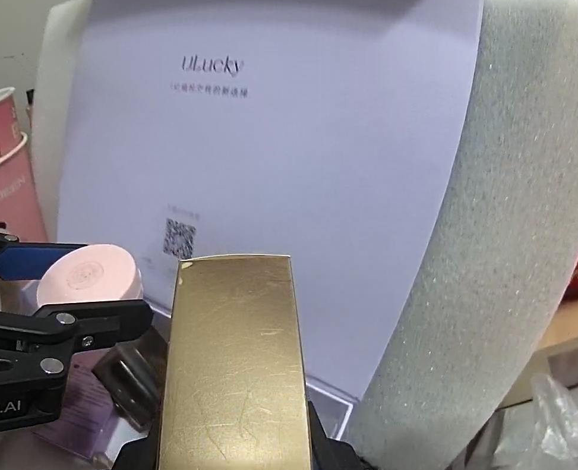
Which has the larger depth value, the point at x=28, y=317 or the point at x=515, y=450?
The point at x=515, y=450.
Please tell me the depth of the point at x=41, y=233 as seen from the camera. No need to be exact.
26 cm.
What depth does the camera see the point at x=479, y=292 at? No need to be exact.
13 cm.
